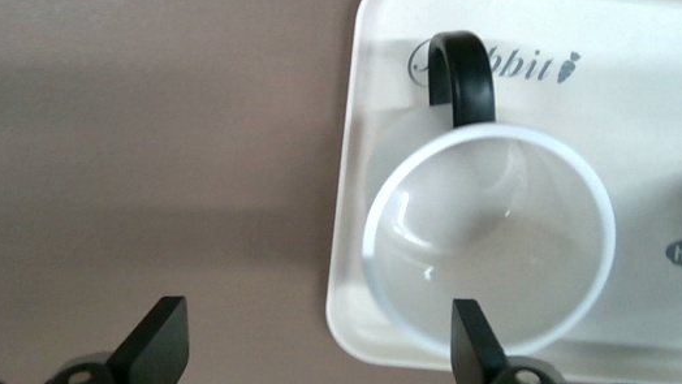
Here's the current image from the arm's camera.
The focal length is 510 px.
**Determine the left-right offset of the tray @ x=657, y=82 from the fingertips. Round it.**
17 cm to the right

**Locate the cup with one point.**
x=490, y=238

